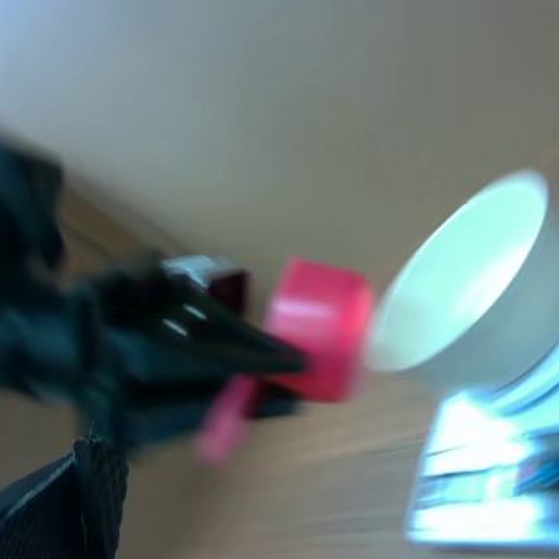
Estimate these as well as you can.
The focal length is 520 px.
(1) To reach the pink scoop @ column 320, row 304, which vertical direction in the picture must the scale @ column 540, row 413 travel?
A. down B. up
Solution: B.
(2) Looking at this image, is the pink scoop @ column 320, row 304 placed to the right or the left of the scale @ column 540, row 413?
A. right B. left
Solution: B.
